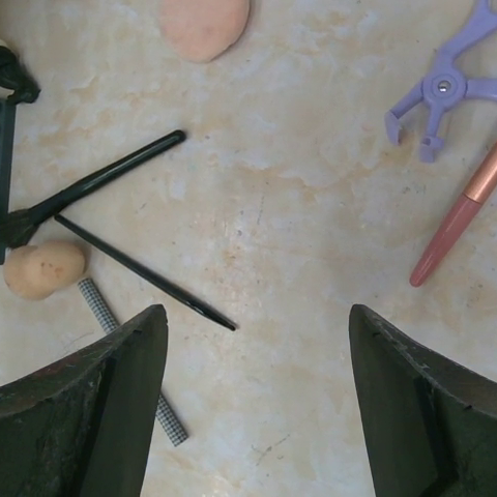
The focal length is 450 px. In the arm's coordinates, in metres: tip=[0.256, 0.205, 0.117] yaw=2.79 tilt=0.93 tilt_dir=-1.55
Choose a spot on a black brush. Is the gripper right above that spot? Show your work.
Black brush: at (198, 305)
Where the gripper would land: (344, 285)
Gap right in the picture ≈ -0.092 m
Gap up in the picture ≈ -0.017 m
Picture right, in the arm's axes = (cos(yaw), sin(yaw)) = (cos(2.79), sin(2.79)) = (-0.939, 0.344)
Picture up, in the arm's axes = (-sin(yaw), cos(yaw)) = (-0.344, -0.939)
Move = gap right × picture right + gap up × picture up = -0.092 × (-0.939, 0.344) + (-0.017) × (-0.344, -0.939) = (0.092, -0.016) m
New position = tip + move = (0.256, 0.205) + (0.092, -0.016) = (0.348, 0.189) m
Distance to move = √(0.092² + (-0.016)²) = 0.093 m
Lined up (within 0.02 m)? 0.093 ≥ 0.02, so no
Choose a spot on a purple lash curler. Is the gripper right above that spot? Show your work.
Purple lash curler: at (445, 87)
Where the gripper would land: (344, 285)
Gap right in the picture ≈ 0.051 m
Gap up in the picture ≈ 0.092 m
Picture right, in the arm's axes = (cos(yaw), sin(yaw)) = (cos(2.79), sin(2.79)) = (-0.939, 0.344)
Picture up, in the arm's axes = (-sin(yaw), cos(yaw)) = (-0.344, -0.939)
Move = gap right × picture right + gap up × picture up = 0.051 × (-0.939, 0.344) + 0.092 × (-0.344, -0.939) = (-0.080, -0.069) m
New position = tip + move = (0.256, 0.205) + (-0.080, -0.069) = (0.176, 0.136) m
Distance to move = √((-0.080)² + (-0.069)²) = 0.106 m
Lined up (within 0.02 m)? 0.106 ≥ 0.02, so no
